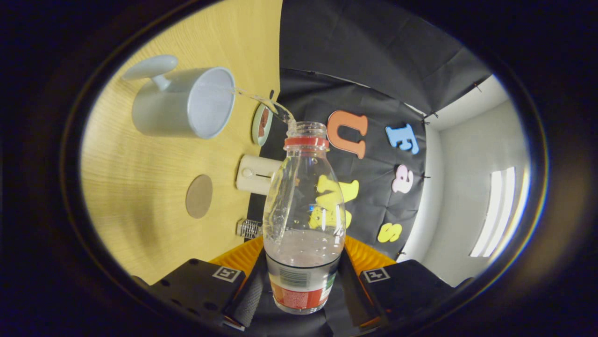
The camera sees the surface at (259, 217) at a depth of 0.800 meters.
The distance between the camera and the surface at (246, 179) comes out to 0.466 meters.
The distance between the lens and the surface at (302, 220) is 0.090 meters.
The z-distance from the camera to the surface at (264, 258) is 0.098 meters.
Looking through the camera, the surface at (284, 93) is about 0.846 meters away.
